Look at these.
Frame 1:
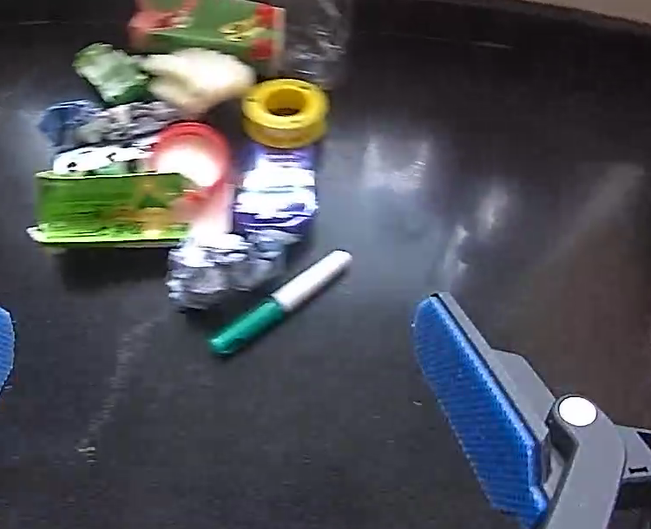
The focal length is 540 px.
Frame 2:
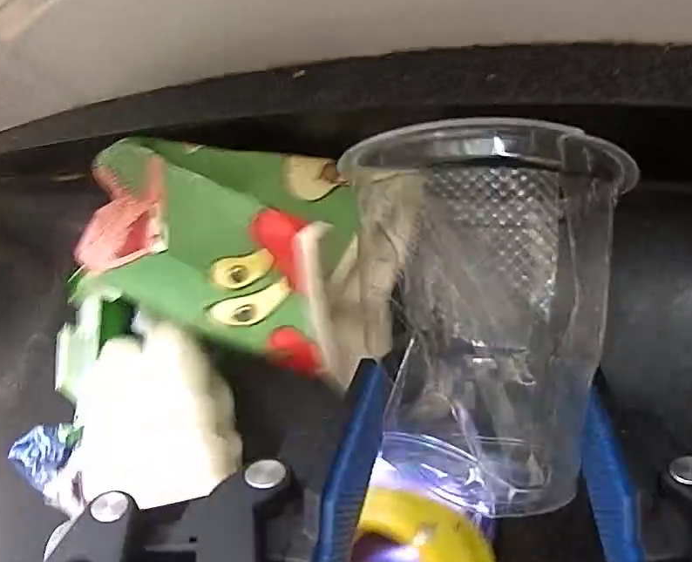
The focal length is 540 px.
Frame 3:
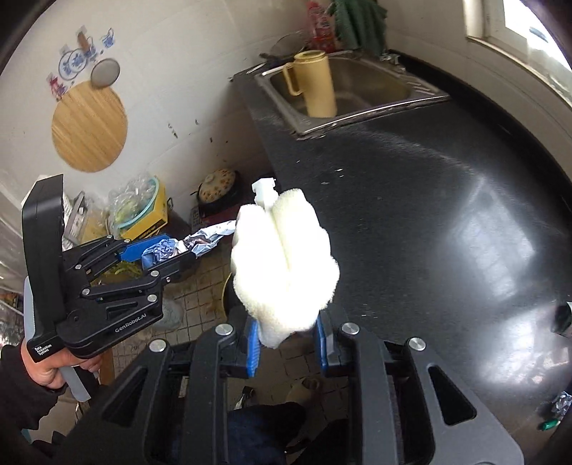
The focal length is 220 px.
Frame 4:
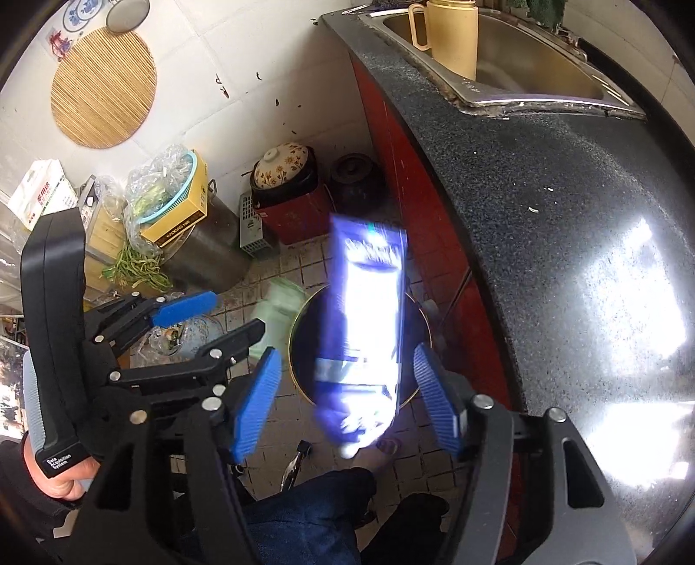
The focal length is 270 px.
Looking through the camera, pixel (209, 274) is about 38.0 inches away.
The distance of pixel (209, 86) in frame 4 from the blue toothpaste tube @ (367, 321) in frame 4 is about 36.1 inches.
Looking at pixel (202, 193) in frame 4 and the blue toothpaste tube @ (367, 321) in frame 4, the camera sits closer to the blue toothpaste tube @ (367, 321) in frame 4.
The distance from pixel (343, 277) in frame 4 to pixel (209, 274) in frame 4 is 38.6 inches.
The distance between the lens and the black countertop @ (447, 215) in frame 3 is 8.4 inches.
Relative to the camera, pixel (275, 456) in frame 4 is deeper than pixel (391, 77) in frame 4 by 23.2 inches.
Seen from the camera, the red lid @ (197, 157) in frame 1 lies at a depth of 13.3 inches.
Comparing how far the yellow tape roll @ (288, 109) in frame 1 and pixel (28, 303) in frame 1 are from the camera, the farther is the yellow tape roll @ (288, 109) in frame 1.
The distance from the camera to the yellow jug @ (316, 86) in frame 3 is 20.9 inches.
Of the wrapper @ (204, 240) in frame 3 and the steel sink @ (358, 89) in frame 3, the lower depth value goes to the wrapper.
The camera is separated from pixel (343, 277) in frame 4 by 6.2 inches.
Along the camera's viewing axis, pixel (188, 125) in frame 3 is 34.0 inches out.
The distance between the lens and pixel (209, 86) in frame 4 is 23.2 inches.
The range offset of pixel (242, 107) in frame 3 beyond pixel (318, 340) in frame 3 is 31.6 inches.
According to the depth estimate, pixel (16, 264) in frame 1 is 12.7 inches from the camera.
